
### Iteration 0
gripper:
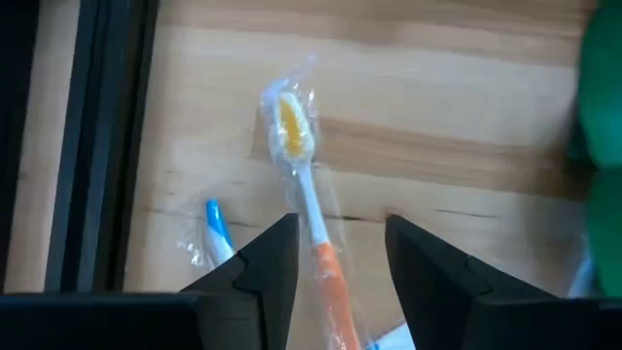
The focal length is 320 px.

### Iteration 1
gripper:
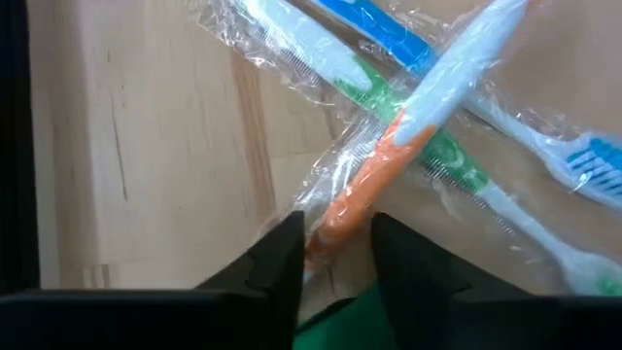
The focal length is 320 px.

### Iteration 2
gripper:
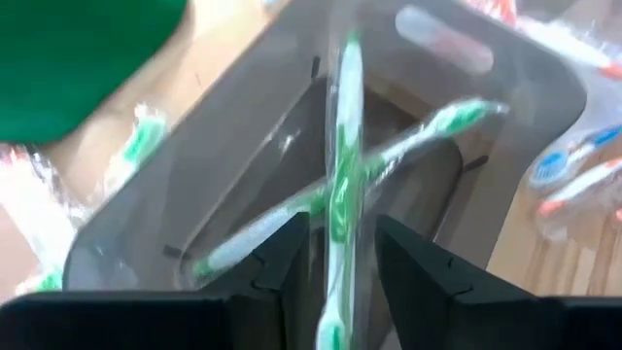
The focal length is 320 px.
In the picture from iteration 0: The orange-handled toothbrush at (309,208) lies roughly 0.030 meters from the fingertips.
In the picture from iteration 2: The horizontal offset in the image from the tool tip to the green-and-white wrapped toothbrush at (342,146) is 0.005 meters right.
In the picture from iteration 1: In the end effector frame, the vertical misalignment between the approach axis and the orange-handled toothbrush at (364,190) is 0.020 meters up.
